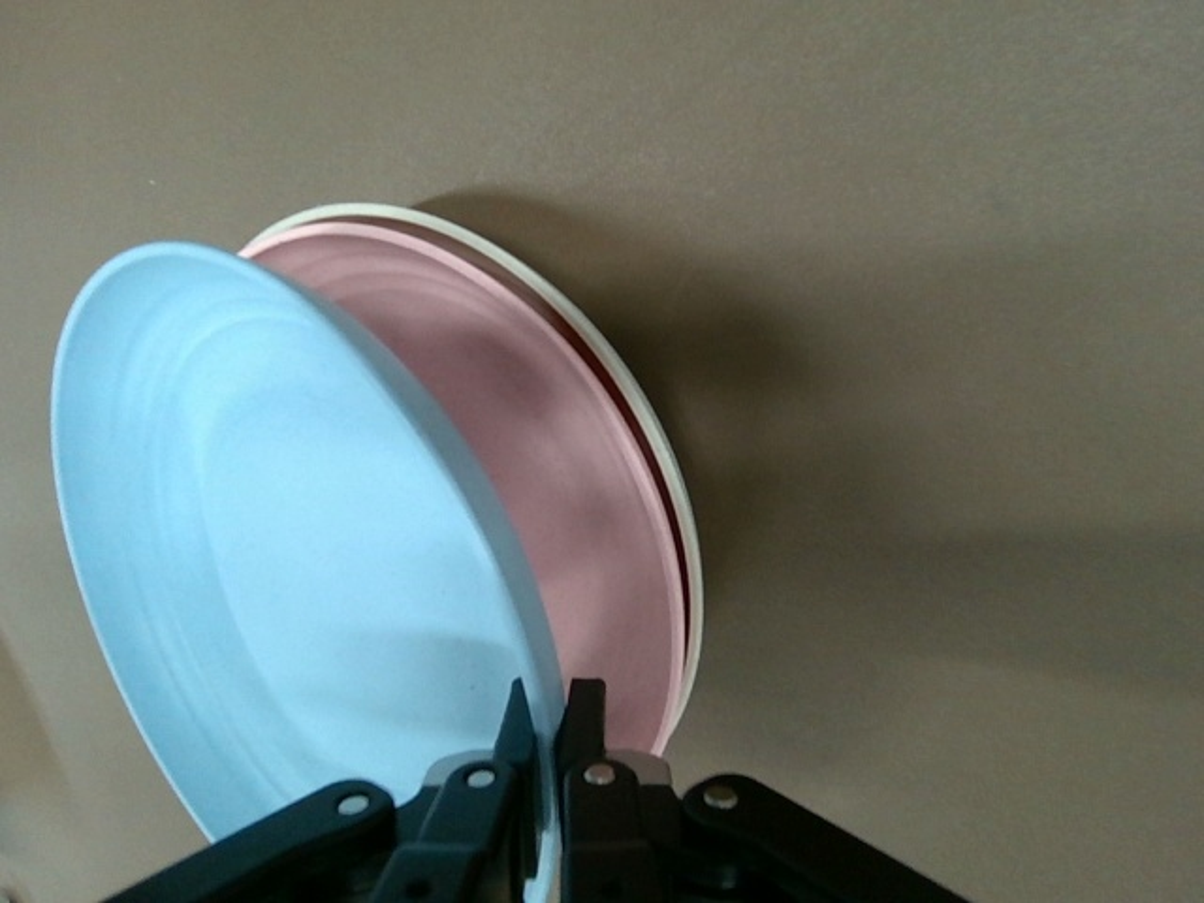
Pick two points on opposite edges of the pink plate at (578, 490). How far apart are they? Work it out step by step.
Physical span ≈ 14.1 cm
Edges: (355, 222), (685, 663)
Span in pixels = √((685 - 355)² + (663 - 222)²) = 551 px
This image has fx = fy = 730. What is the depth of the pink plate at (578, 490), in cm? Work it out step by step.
Depth = focal length × physical span / span in pixels = 730 × 14.1 / 551 = 18.7 cm
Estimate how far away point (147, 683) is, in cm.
23.1
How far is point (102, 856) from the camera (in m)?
0.581
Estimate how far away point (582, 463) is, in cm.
18.9
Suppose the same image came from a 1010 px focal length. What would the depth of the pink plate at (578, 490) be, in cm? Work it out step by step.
Depth = focal length × physical span / span in pixels = 1010 × 14.1 / 551 = 25.8 cm
